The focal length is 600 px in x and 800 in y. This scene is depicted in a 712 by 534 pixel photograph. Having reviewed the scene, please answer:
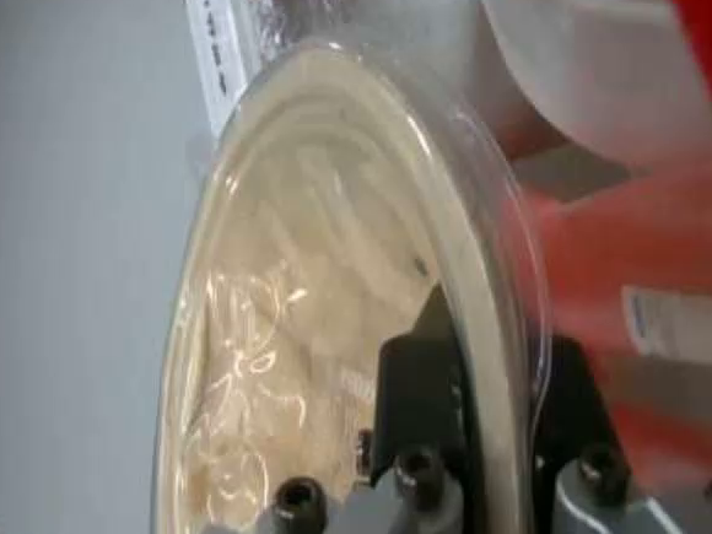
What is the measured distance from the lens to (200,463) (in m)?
0.201

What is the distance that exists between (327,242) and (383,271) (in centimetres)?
2.2

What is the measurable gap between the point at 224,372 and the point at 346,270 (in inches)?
2.16

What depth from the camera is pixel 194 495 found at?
19.9cm

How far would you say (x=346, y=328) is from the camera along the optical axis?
0.588 feet

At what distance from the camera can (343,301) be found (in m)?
0.180

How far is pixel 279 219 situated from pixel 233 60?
6.61 inches

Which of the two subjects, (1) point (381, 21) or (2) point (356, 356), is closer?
(2) point (356, 356)

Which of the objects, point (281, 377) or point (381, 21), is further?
point (381, 21)

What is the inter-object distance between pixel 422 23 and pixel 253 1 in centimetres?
9.0

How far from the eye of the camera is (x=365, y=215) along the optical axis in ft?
0.548

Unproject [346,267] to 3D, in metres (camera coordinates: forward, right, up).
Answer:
(0.177, -0.002, 0.000)

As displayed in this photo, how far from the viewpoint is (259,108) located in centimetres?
17.9

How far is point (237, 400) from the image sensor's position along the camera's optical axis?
0.200 metres

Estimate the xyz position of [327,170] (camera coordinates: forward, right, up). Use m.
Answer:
(0.173, -0.008, 0.020)

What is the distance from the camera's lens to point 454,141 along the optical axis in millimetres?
126
